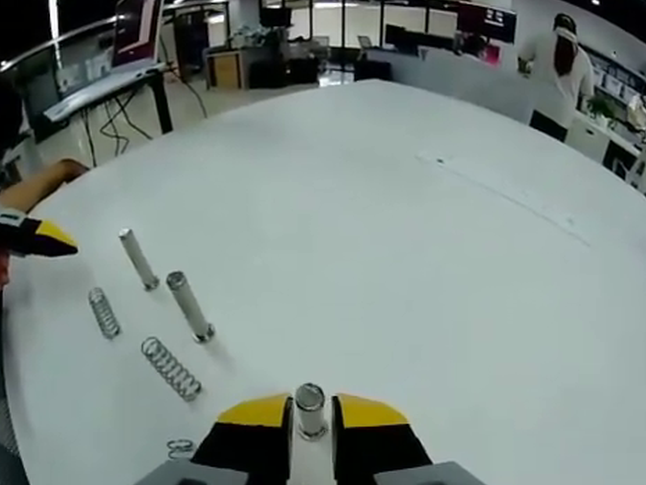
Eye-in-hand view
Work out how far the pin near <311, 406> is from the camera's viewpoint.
0.111 metres

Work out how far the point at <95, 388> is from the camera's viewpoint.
0.141 metres

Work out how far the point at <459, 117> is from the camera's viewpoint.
0.655 metres

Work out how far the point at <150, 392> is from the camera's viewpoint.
0.147 metres

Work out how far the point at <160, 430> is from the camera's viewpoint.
0.129 metres

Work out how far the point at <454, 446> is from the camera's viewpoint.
0.126 metres

